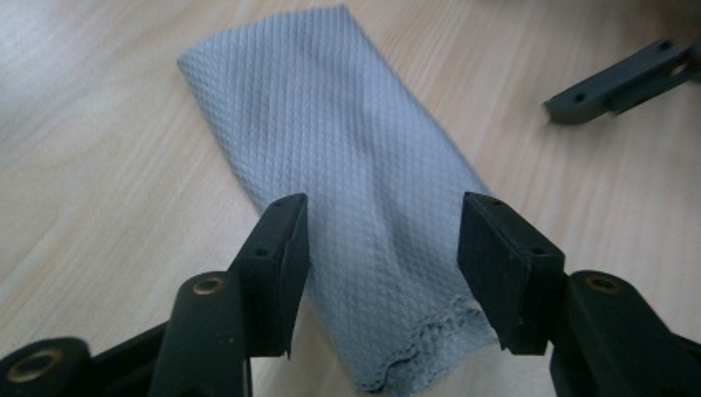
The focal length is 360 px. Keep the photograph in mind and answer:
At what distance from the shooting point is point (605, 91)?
12.6cm

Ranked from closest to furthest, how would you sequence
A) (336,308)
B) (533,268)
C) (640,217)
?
(533,268), (336,308), (640,217)

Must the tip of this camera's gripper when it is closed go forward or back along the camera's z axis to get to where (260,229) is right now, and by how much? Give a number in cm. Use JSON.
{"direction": "back", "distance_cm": 3.2}

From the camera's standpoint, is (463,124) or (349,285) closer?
(349,285)

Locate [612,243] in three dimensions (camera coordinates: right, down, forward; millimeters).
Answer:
(98, 17, 133)

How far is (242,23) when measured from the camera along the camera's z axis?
0.522 ft

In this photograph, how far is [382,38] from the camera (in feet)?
0.533

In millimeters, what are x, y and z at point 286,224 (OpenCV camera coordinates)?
(-15, 6, 82)

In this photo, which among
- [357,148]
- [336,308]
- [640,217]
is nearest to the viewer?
[336,308]

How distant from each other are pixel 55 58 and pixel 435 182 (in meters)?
0.159

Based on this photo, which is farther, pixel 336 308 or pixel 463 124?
pixel 463 124

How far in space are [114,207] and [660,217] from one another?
203 millimetres

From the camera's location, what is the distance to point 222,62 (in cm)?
13.8

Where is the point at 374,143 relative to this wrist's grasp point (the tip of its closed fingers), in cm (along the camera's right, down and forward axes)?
(-0.2, -2.6, 0.5)

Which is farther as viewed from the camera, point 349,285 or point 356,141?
point 356,141

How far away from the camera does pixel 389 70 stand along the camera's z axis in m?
0.145

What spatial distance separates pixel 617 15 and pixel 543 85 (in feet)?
0.218

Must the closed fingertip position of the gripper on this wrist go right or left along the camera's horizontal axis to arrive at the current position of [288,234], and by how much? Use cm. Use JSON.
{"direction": "left", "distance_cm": 2.3}

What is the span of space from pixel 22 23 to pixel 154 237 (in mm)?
115

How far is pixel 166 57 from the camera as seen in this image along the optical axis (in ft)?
0.491

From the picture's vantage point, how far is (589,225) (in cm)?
13.5

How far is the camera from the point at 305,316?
10.5cm

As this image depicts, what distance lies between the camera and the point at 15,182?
0.409 feet

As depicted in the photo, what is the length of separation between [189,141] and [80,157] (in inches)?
1.52

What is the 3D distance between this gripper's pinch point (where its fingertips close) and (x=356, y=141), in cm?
2.8

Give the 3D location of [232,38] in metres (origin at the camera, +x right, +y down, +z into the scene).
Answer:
(-0.047, -0.063, 0.141)

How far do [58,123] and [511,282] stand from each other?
0.162m
